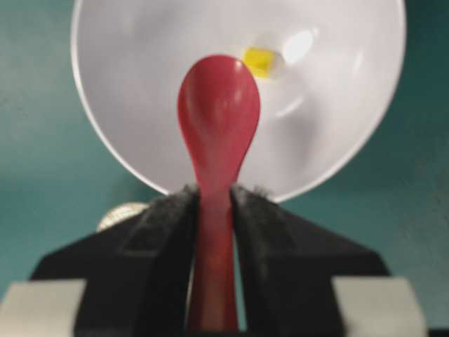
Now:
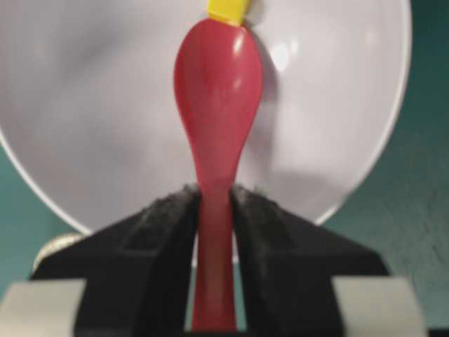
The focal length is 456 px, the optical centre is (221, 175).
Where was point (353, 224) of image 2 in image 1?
[371, 196]
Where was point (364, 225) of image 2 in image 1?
[381, 197]
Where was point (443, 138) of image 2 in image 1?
out of view
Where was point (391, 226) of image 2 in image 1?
[405, 198]
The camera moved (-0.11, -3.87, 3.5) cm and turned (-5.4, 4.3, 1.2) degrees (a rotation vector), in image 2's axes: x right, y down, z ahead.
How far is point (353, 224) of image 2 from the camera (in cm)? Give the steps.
Match in image 1: (371, 196)
Lens distortion: small
Corrected for the turn = (371, 196) rotated by (5.4, -4.3, -1.2) degrees = (334, 150)
Parallax in y = 150 - 224 = -74 px
Pixels from centre = 150 - 175 = -25 px
Depth = (focal length * move down - pixels from centre * move ahead) / parallax = (456 * (-3.87) - (-25) * 3.5) / (-74) = (-1764.72 - (-87.5)) / (-74) = -1677.22 / (-74) = 22.7 cm
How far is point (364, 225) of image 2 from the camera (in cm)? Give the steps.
Match in image 1: (381, 197)
Lens distortion: small
Corrected for the turn = (381, 197) rotated by (5.4, -4.3, -1.2) degrees = (343, 151)
Parallax in y = 151 - 225 = -74 px
Pixels from centre = 151 - 175 = -24 px
Depth = (focal length * move down - pixels from centre * move ahead) / parallax = (456 * (-3.87) - (-24) * 3.5) / (-74) = (-1764.72 - (-84)) / (-74) = -1680.72 / (-74) = 22.7 cm
